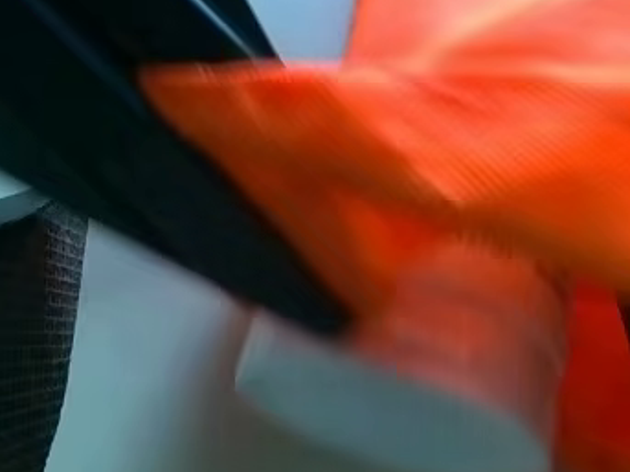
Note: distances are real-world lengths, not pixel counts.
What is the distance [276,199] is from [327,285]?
12 mm

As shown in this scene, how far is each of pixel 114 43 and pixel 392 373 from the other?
0.148 ft

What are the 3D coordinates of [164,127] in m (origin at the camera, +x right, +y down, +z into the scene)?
(-0.013, -0.010, 0.063)

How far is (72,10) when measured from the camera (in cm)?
6.3

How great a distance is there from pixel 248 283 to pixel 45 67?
0.091 feet

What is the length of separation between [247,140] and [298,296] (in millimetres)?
19

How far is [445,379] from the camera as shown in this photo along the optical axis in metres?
0.081

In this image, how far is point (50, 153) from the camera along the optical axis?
0.064 m

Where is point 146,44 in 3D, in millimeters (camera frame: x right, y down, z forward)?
(-15, -17, 62)

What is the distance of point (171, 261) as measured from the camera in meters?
0.070

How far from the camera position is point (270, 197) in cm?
6.6

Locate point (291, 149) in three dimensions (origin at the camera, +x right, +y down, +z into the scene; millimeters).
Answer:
(-2, -7, 60)

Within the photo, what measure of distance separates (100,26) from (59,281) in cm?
3.2

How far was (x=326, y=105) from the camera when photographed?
2.28 inches

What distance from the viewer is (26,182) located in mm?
67

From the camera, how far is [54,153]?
0.064 meters

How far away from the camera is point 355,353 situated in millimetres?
80
